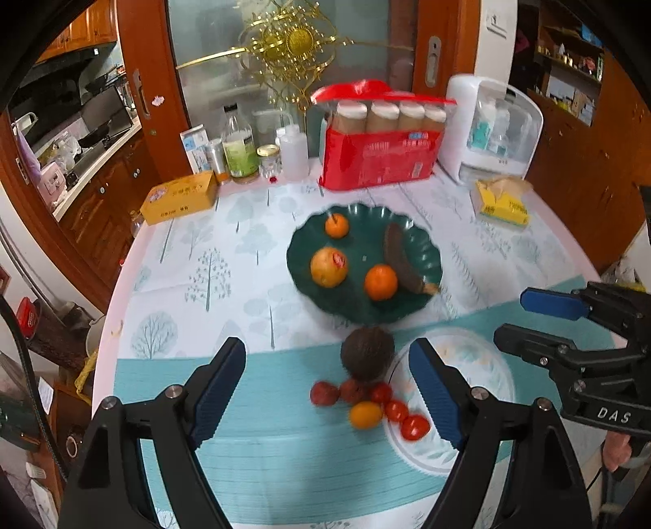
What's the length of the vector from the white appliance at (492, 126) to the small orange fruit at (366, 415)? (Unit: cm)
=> about 71.3 centimetres
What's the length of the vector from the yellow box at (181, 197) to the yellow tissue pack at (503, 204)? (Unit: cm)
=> about 69.2 centimetres
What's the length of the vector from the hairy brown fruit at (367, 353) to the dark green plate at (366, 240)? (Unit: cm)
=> about 21.8 centimetres
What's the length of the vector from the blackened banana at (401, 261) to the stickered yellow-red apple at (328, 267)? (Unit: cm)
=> about 10.8 centimetres
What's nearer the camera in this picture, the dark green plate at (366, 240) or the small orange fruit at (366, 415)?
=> the small orange fruit
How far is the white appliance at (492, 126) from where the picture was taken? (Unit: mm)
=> about 462 millimetres
